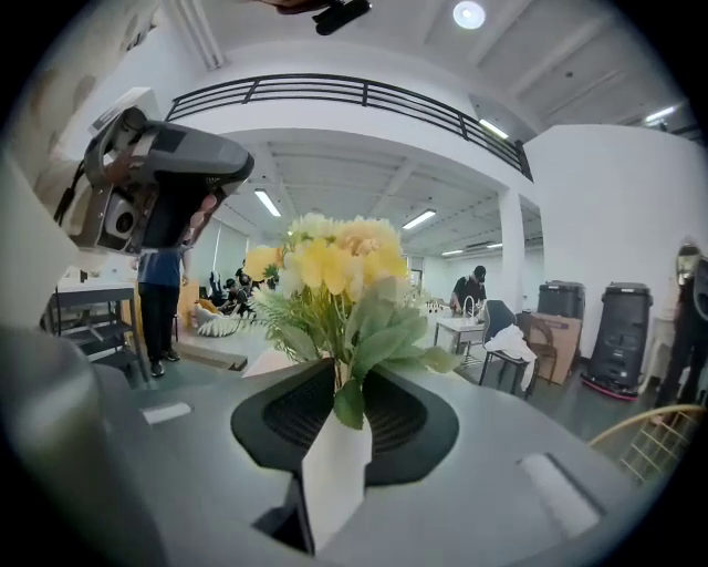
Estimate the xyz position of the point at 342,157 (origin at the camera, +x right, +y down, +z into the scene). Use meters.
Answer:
(-0.142, -1.727, 2.076)

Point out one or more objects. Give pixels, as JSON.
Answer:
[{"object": "blooms", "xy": [331, 259]}]

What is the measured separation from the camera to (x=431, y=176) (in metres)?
2.265

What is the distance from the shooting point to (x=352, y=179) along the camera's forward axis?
2.621 metres

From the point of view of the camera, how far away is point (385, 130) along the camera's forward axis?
1.391 metres

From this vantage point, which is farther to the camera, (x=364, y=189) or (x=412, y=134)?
(x=364, y=189)

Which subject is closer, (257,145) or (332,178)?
(257,145)

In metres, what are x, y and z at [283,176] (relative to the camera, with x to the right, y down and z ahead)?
(-1.195, -1.790, 2.536)

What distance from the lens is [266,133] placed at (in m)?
1.284

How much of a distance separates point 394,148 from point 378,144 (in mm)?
179

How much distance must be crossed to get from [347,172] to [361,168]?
0.236 metres

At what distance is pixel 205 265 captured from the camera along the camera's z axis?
3528 millimetres

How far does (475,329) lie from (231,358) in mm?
3039

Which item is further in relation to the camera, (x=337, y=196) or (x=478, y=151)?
(x=337, y=196)

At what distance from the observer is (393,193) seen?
2.604m

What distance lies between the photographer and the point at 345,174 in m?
2.475

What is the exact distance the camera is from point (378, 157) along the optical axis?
2026mm

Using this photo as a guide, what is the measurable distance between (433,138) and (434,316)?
4040 millimetres
